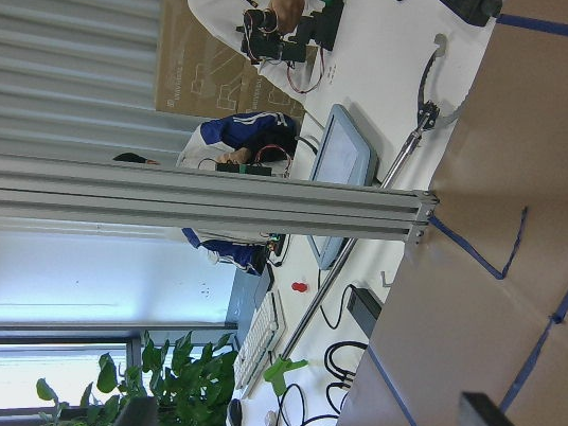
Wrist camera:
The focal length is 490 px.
Looking at this photo, what's the depth of the spot at pixel (156, 75)?
It's roughly 2.86 m from the lens.
How far into the scene is the spot at pixel (165, 94), counting from the camera?
It's about 2.90 m away.
I'd like the distance from the camera to the spot at pixel (247, 425).
Looks like 1.52 m.
